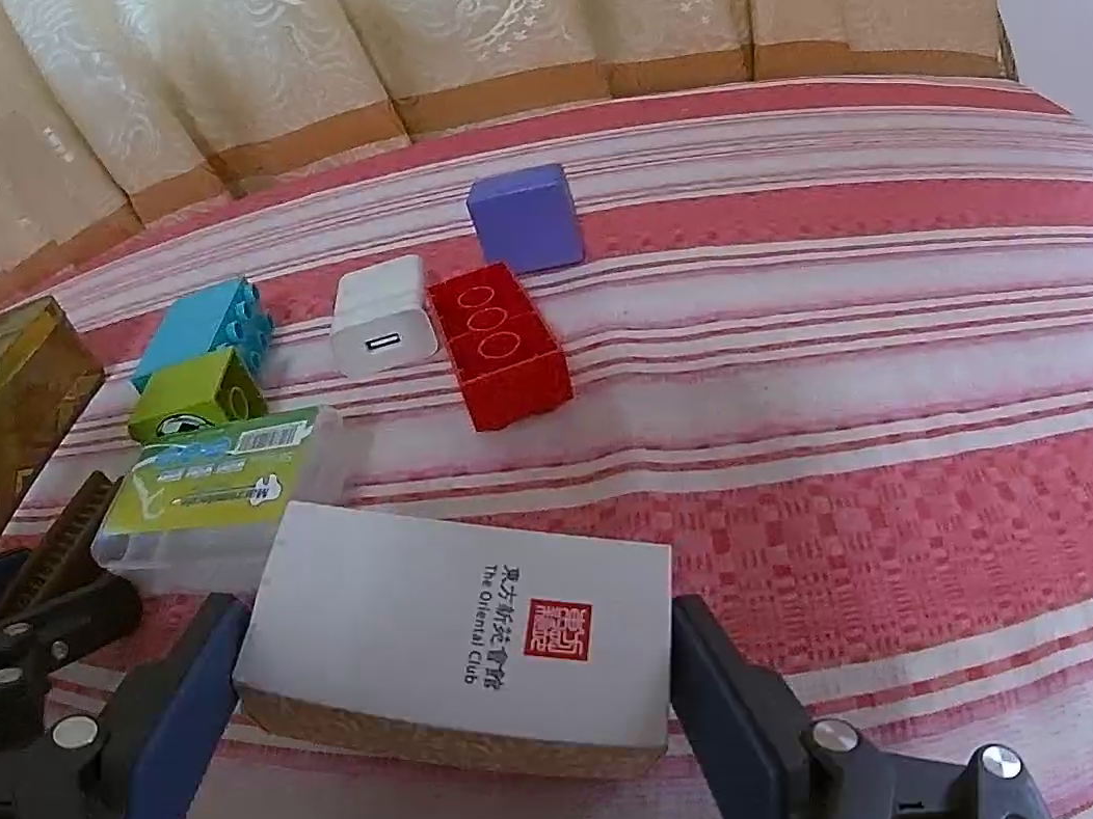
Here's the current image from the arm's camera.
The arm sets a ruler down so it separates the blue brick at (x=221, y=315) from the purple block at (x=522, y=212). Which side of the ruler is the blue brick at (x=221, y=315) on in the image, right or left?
left
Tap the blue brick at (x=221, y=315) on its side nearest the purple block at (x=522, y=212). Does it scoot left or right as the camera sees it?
left
